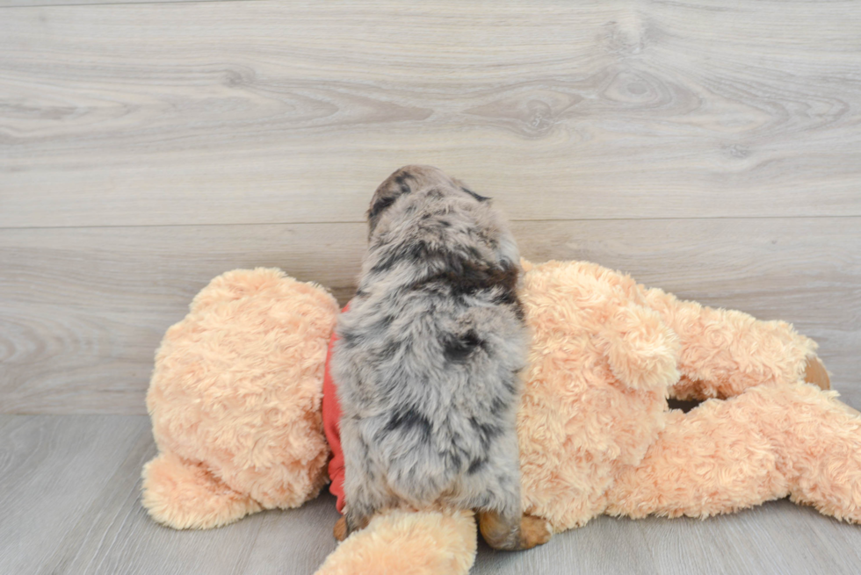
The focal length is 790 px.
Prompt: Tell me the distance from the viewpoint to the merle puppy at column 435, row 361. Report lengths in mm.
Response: That's 525 millimeters.

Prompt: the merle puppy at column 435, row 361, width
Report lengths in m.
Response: Something like 0.130 meters.

